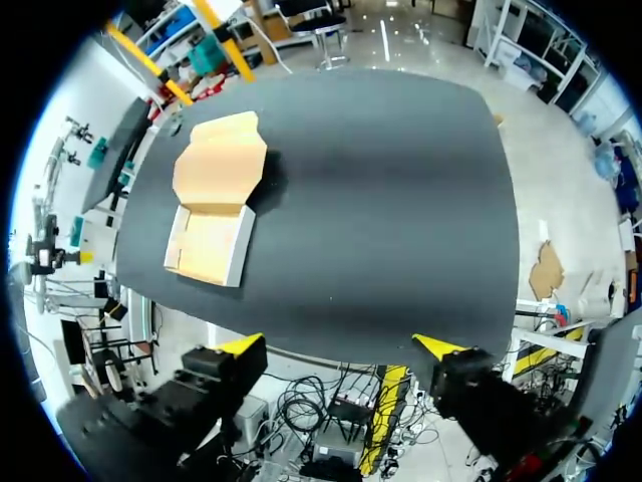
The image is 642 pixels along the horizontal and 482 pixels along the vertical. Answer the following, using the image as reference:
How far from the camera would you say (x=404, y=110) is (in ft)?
1.21

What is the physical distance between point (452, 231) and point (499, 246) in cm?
10.5

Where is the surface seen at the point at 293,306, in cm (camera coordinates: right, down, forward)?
(-7.0, 8.2, 34.0)

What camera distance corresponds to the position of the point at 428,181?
1.110ft

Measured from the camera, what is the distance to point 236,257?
33.5 cm

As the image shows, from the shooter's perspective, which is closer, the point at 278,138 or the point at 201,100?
the point at 278,138

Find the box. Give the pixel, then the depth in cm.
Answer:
(209, 244), 38.1 cm

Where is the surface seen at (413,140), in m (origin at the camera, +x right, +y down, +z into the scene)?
(0.157, -0.236, 0.354)

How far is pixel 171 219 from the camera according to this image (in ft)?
1.38

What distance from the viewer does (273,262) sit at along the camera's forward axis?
356mm

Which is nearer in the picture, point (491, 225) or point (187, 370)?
point (187, 370)

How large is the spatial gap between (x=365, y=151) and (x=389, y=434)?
4.529 feet

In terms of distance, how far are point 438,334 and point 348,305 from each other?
0.525ft

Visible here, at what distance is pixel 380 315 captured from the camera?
0.32 metres

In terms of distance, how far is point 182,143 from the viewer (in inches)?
18.48

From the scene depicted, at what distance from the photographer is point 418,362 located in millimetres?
91

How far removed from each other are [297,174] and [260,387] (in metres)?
1.12

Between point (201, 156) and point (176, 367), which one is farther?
point (176, 367)
